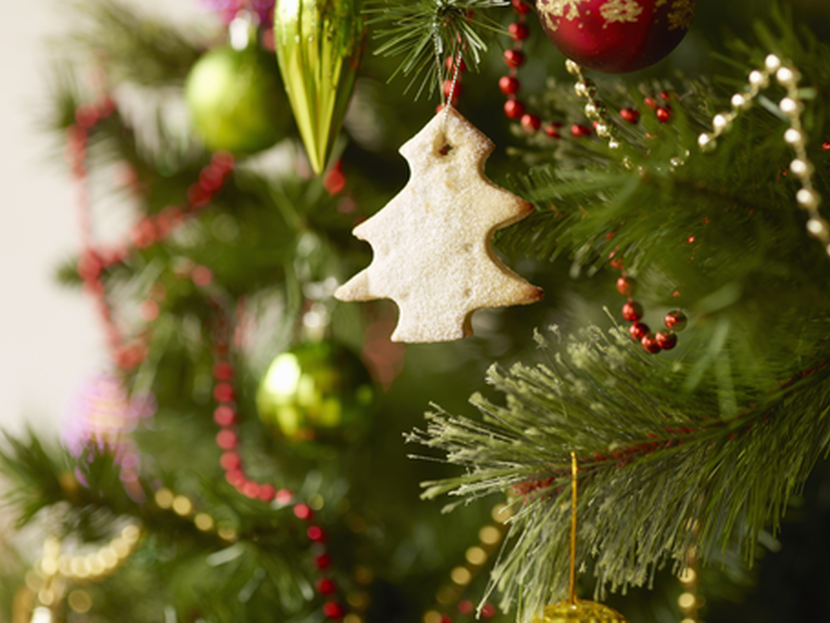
Input: How much is the width of the tree-shaped cookie ornament at (x=443, y=238)?
Output: Around 70 millimeters, I'd say.
Input: How far is the tree-shaped cookie ornament at (x=443, y=238) away from the green glass bauble at (x=317, y=393)?
Output: Approximately 175 millimeters.
Input: Could you tell me the width of the green glass bauble at (x=317, y=393)?
Output: About 58 millimeters.
